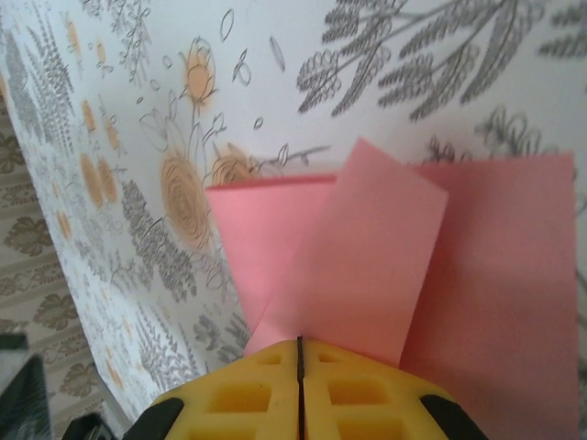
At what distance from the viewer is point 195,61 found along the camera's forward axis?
112mm

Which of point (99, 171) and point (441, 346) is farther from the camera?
point (99, 171)

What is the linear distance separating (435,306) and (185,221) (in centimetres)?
11.1

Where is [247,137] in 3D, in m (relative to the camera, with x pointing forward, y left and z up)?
(0.103, 0.014, 0.024)

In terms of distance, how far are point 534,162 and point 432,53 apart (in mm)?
24

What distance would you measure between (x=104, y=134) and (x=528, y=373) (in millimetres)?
219

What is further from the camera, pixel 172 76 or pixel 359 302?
pixel 172 76

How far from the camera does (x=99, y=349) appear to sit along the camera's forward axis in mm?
494

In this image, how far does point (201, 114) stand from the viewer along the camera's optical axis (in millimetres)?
118

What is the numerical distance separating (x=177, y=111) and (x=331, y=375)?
10.5 cm

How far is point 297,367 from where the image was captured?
73mm

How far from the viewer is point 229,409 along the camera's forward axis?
68mm

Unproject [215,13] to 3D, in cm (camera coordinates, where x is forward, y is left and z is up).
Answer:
(9.8, 2.2, 5.7)

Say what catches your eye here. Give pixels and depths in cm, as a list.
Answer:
- paper (367, 257): 6.9 cm

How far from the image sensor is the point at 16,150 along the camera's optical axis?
0.573 meters

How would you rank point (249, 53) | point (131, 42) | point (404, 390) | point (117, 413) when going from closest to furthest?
point (404, 390), point (249, 53), point (131, 42), point (117, 413)

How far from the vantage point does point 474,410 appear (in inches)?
2.87

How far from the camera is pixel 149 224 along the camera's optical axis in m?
0.188
